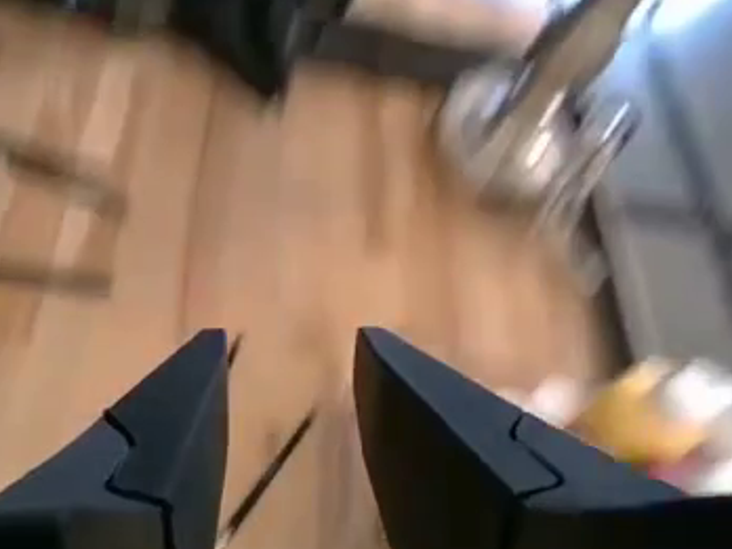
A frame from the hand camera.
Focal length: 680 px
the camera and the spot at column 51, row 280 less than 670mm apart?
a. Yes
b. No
a
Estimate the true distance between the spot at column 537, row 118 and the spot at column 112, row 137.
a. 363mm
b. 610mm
a
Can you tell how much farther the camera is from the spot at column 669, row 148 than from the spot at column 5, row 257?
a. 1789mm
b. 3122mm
a
